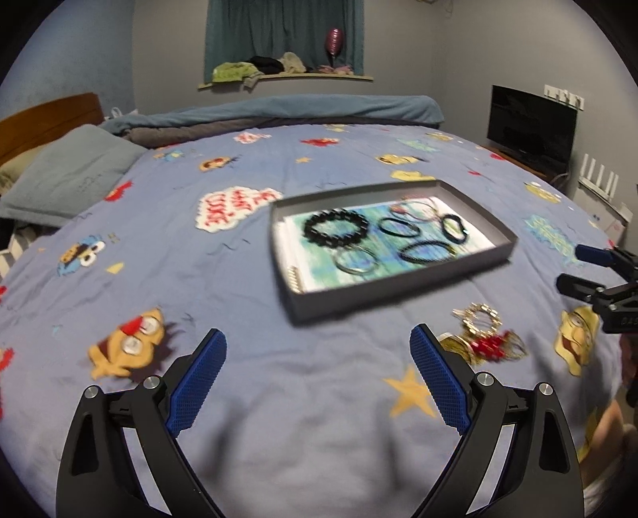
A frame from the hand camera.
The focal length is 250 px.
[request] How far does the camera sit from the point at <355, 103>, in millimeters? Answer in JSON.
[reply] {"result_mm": 1028}
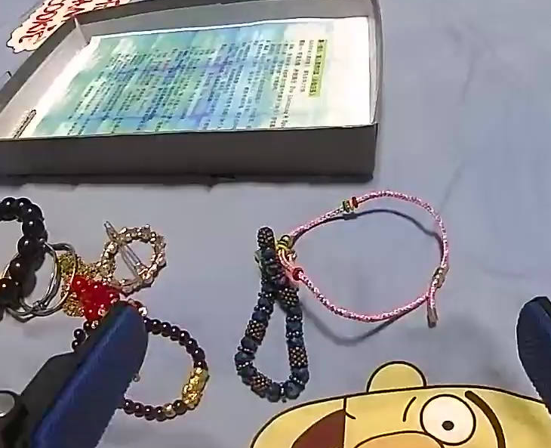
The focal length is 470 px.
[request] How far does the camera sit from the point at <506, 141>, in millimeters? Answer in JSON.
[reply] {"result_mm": 256}
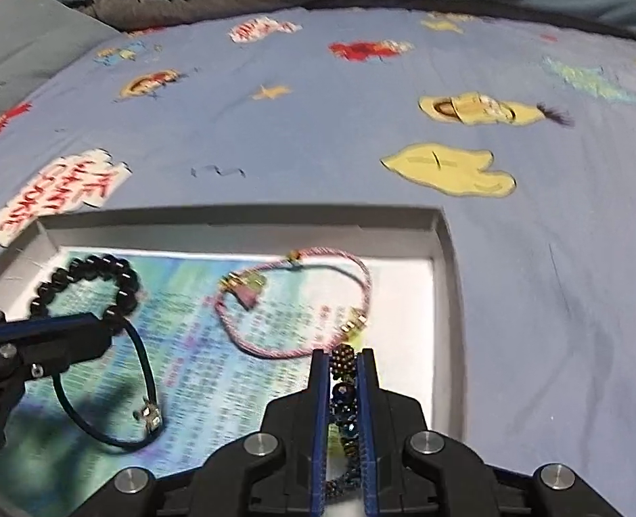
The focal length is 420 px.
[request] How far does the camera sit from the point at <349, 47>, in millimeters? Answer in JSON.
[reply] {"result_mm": 602}
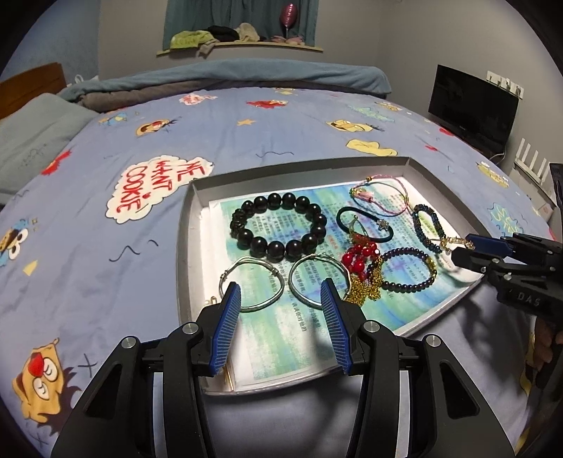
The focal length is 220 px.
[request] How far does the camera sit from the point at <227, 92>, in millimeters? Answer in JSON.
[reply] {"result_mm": 730}
